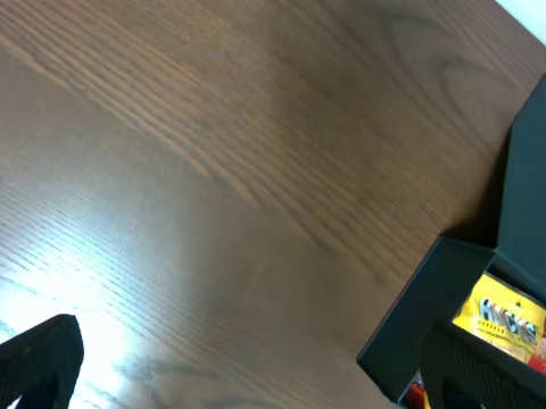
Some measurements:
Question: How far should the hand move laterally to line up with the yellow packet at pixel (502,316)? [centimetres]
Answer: 25.5cm right

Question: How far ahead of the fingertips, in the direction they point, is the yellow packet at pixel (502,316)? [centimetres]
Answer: 21.1cm

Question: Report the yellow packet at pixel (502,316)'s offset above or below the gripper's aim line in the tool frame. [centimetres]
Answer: 19.0cm down

